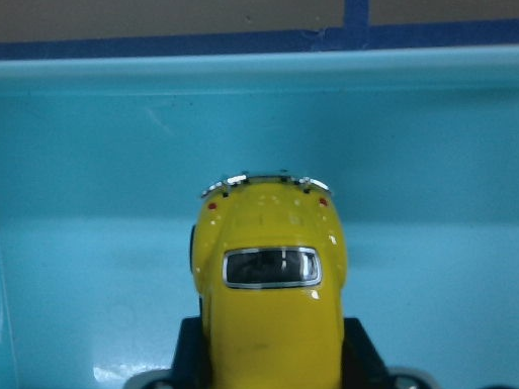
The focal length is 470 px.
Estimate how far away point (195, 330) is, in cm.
14.5
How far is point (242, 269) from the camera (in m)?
0.127
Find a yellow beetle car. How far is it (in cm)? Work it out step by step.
Pixel: (268, 247)
Opposite edges: (199, 296), (339, 296)
Apparent size = 339 − 199 = 140 px
Actual size ≈ 4.0 cm
Depth = focal length × actual size ÷ apparent size = 470 × 4.0 ÷ 140 = 13.4 cm
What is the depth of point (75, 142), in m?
0.217
